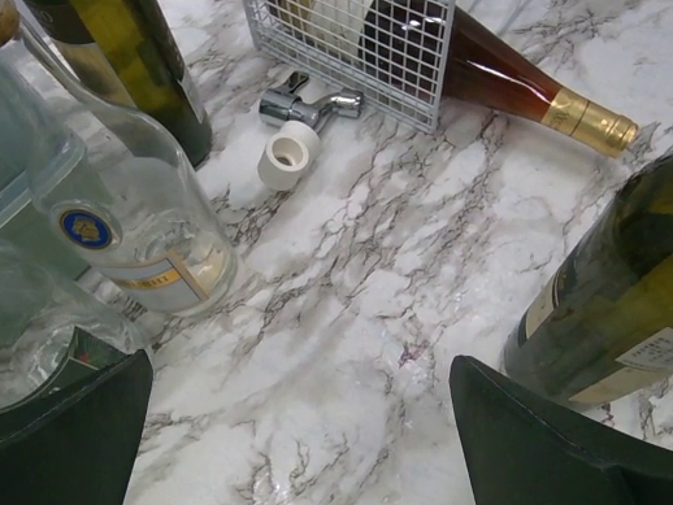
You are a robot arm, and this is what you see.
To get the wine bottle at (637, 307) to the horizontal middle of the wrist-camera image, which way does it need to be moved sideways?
Left
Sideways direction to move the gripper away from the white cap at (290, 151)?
Right
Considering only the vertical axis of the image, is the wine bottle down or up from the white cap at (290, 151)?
Down
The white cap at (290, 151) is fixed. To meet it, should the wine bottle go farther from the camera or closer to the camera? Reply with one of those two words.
Farther
